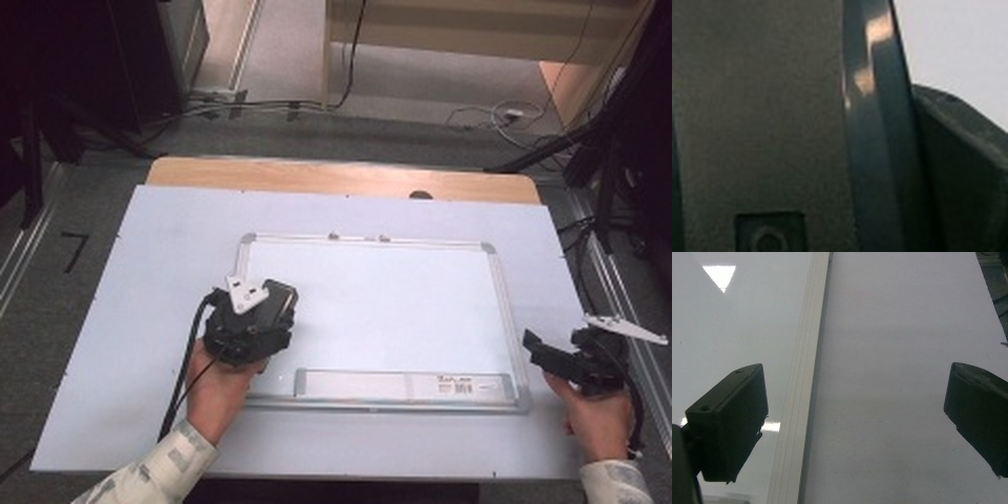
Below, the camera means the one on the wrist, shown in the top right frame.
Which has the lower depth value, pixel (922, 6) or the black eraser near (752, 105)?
black eraser near (752, 105)
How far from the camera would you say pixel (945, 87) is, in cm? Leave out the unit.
21.5
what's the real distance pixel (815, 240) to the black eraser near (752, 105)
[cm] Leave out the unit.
2.3
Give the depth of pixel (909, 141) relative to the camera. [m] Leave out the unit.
0.091
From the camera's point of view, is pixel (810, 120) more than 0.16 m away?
no
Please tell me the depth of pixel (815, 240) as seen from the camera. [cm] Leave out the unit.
8.0
